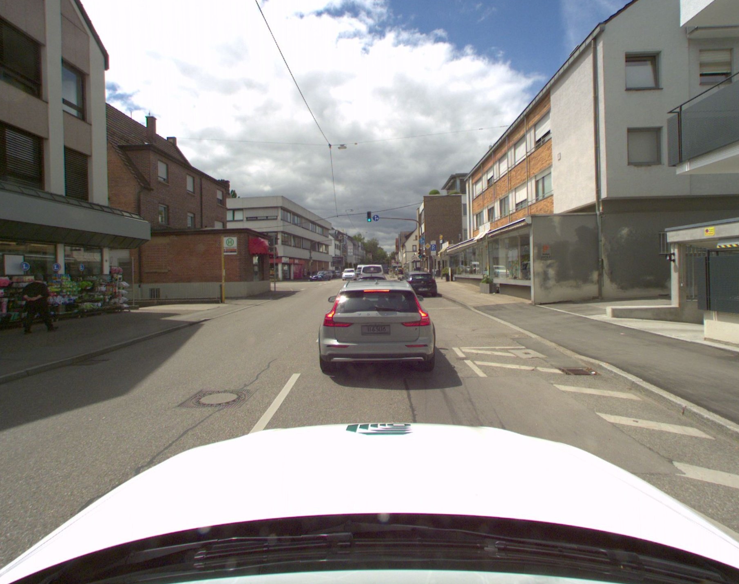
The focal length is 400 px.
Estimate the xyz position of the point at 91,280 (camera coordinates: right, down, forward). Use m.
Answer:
(-10.05, -0.42, 14.43)

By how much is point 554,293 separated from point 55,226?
55.8 ft

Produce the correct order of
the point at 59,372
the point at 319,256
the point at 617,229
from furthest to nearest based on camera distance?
the point at 319,256 → the point at 617,229 → the point at 59,372

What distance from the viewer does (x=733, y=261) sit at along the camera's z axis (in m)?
6.82

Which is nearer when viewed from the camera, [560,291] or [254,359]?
[254,359]

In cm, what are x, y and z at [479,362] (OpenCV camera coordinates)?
(193, 121, 696)

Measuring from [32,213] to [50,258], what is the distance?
2.66 m

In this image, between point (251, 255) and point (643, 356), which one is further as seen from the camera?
point (251, 255)

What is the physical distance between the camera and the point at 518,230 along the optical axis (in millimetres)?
17195

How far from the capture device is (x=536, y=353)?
301 inches

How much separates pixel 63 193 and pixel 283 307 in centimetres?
905

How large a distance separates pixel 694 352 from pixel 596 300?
8382 millimetres

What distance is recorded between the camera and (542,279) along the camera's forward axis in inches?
594

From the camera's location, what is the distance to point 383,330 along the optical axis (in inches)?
232

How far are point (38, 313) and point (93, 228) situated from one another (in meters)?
3.98

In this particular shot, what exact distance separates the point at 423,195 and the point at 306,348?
154ft

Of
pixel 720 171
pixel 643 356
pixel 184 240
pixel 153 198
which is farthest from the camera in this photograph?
pixel 153 198

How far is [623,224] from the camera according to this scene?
14866 mm

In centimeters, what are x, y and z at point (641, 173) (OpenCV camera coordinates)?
(998, -432, 1422)

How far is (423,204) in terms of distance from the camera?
52702mm

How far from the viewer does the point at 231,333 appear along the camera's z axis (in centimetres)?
1099

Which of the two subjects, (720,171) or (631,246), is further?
(631,246)

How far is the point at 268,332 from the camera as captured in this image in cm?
1101
